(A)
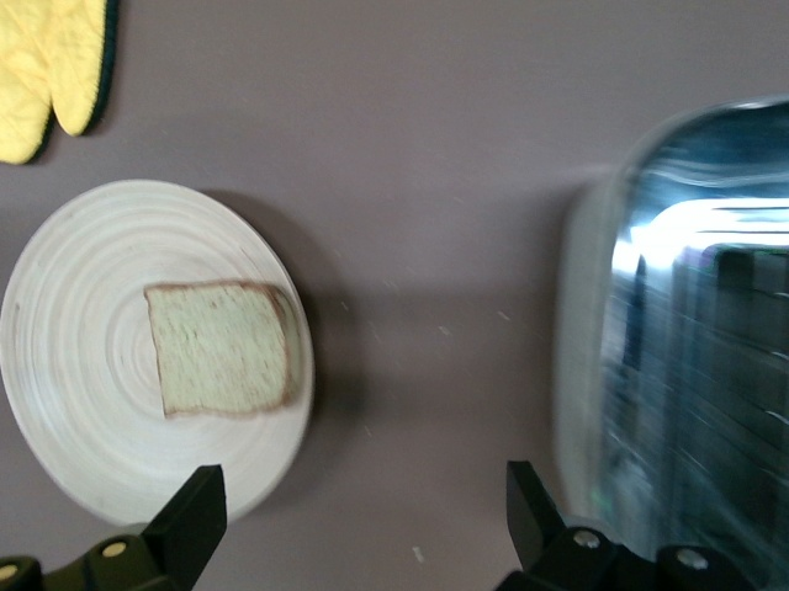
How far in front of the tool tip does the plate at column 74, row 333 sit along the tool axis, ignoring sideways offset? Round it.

approx. 29 centimetres

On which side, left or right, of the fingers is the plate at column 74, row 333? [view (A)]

left

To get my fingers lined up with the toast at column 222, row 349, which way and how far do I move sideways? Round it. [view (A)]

14 centimetres to the left

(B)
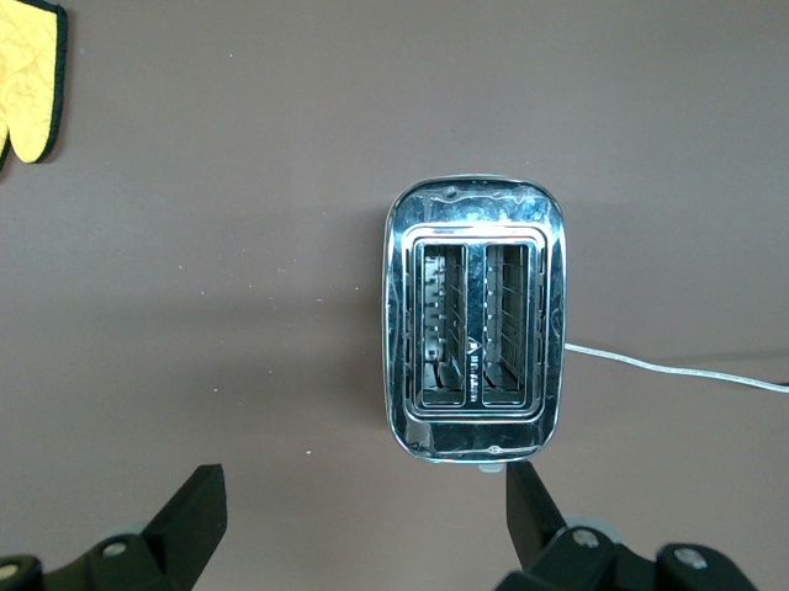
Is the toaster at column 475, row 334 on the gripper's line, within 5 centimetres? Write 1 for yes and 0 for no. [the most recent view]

0

